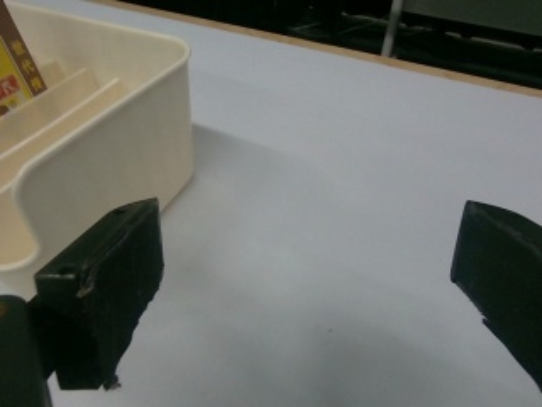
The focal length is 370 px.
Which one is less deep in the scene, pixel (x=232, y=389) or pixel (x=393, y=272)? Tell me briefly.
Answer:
It looks like pixel (x=232, y=389) is nearer.
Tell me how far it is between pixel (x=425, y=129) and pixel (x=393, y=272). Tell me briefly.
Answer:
Around 15.0 centimetres.
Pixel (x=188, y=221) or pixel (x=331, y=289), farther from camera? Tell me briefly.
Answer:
Pixel (x=188, y=221) lies farther out.
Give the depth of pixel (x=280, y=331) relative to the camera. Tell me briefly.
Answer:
It's 18.8 centimetres away.
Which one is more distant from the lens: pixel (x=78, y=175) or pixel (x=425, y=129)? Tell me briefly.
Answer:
Farther: pixel (x=425, y=129)
